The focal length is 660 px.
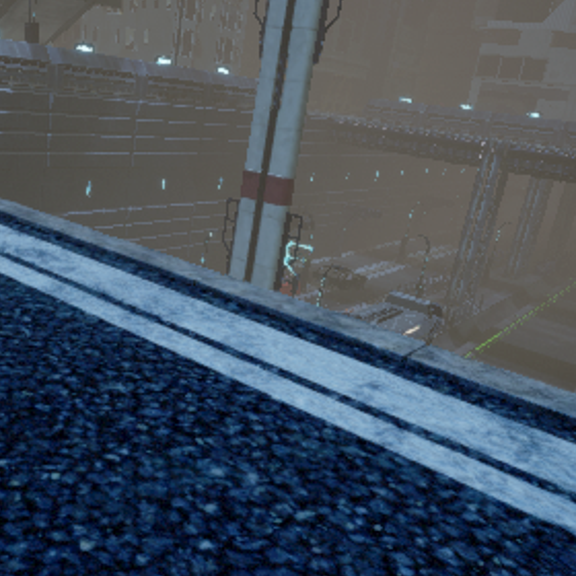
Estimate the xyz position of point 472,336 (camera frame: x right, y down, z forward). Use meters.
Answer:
(12.30, 3.40, 47.94)

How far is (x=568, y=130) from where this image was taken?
5905 centimetres

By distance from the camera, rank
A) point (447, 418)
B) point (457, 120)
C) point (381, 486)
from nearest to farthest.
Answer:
point (381, 486) → point (447, 418) → point (457, 120)

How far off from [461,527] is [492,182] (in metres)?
48.8

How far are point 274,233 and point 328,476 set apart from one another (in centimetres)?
2450

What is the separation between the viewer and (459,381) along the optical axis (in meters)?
2.97

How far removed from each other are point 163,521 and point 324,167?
5532 centimetres

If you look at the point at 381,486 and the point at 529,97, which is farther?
the point at 529,97

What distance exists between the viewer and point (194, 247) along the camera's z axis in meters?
43.7

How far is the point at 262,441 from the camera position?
2.13 m

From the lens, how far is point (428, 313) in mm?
32336

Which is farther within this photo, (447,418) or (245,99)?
(245,99)

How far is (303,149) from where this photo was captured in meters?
51.9

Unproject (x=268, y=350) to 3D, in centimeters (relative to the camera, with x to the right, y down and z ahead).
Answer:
(-10, 28, 290)

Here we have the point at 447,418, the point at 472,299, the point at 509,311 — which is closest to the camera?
the point at 447,418

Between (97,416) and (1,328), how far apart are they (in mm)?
824

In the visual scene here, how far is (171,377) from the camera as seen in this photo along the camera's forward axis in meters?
2.46

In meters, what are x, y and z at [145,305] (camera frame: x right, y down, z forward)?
(-0.72, 0.09, 3.19)

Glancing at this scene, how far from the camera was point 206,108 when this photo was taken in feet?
134

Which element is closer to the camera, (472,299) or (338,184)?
(472,299)

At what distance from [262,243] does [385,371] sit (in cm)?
2386

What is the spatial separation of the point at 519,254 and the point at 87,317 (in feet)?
209

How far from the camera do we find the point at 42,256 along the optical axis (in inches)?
146
